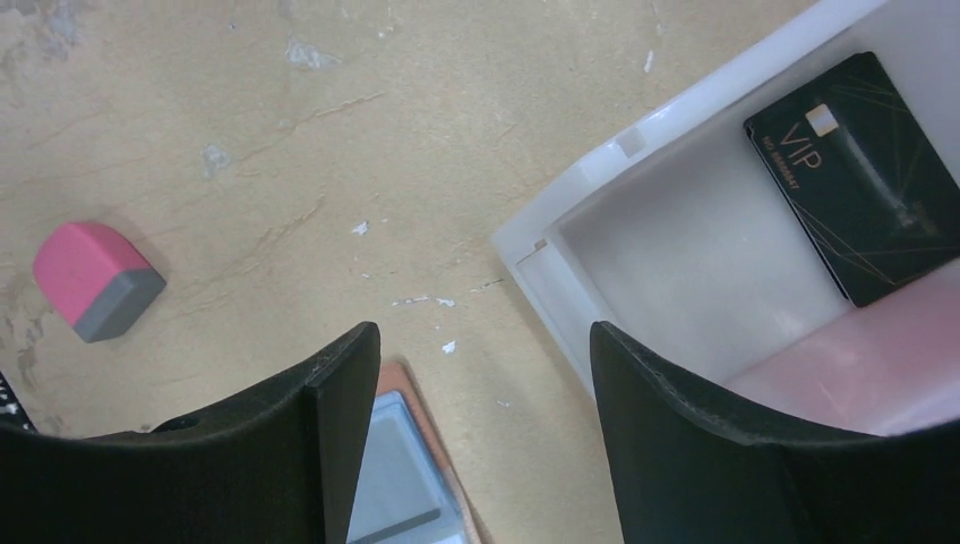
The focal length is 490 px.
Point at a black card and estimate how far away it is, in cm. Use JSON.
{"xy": [871, 192], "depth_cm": 19.8}
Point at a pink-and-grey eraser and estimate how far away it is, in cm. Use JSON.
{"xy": [101, 283], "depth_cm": 23.6}
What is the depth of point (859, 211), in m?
0.199
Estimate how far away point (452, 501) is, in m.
0.236
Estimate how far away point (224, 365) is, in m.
0.255
